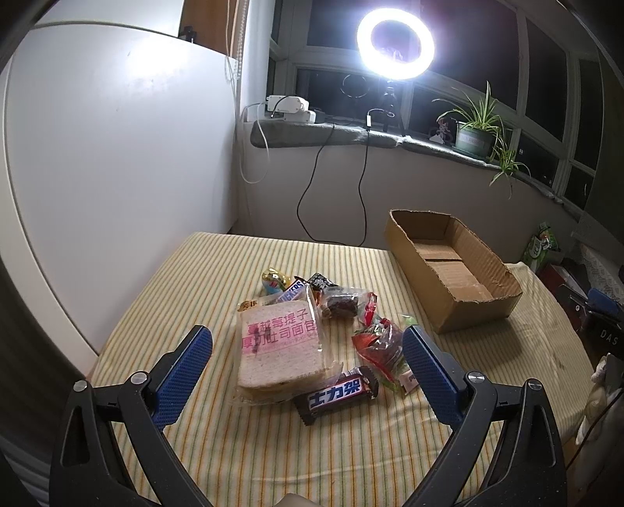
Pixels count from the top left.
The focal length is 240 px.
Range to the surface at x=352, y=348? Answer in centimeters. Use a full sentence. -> The distance between the lens and the surface at x=352, y=348 is 26.0cm.
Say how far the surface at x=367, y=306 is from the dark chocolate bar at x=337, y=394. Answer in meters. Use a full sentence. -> Measured point to point, the surface at x=367, y=306 and the dark chocolate bar at x=337, y=394 are 0.122m apart.
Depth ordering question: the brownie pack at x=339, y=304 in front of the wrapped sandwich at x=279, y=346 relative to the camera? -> no
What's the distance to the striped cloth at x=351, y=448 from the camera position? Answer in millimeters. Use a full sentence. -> The striped cloth at x=351, y=448 has a depth from the camera of 162mm.
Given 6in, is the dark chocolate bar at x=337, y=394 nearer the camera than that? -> no
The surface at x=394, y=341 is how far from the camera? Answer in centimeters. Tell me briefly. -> The surface at x=394, y=341 is at a depth of 23.3cm.
